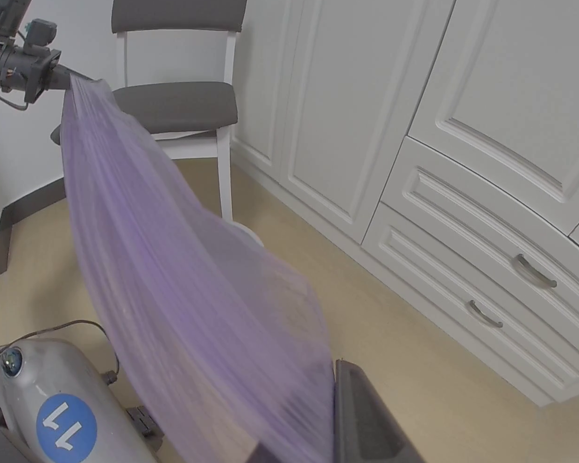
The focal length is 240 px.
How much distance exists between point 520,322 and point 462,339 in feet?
0.636

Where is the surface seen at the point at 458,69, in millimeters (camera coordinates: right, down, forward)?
(302, -311, 333)

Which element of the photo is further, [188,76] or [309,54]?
[188,76]

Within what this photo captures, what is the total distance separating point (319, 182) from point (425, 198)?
35.0 cm

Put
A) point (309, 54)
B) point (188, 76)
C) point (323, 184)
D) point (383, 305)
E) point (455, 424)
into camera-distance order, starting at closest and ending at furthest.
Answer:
point (455, 424) → point (309, 54) → point (383, 305) → point (323, 184) → point (188, 76)

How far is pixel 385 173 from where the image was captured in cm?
55.8

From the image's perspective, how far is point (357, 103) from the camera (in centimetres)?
53.6

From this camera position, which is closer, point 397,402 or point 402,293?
point 397,402

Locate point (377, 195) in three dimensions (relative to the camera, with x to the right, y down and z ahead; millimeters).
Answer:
(229, -95, 603)

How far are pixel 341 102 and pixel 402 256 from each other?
17.51 inches

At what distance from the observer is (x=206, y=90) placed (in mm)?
566

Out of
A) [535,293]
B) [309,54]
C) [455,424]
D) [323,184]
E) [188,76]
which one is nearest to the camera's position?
[535,293]

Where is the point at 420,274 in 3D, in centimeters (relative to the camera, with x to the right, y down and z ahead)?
(35.5, 11.6, 58.9)

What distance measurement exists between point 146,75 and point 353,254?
44.16 inches

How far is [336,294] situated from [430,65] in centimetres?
62.1

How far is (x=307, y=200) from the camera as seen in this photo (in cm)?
83.8

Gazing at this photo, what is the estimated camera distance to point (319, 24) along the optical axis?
0.512 m

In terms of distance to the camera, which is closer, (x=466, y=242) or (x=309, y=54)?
(x=466, y=242)

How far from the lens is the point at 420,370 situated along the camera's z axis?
518mm

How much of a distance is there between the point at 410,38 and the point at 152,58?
1005mm

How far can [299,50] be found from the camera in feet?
1.952

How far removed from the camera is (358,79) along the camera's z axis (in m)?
0.506

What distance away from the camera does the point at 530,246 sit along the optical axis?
1.095 feet
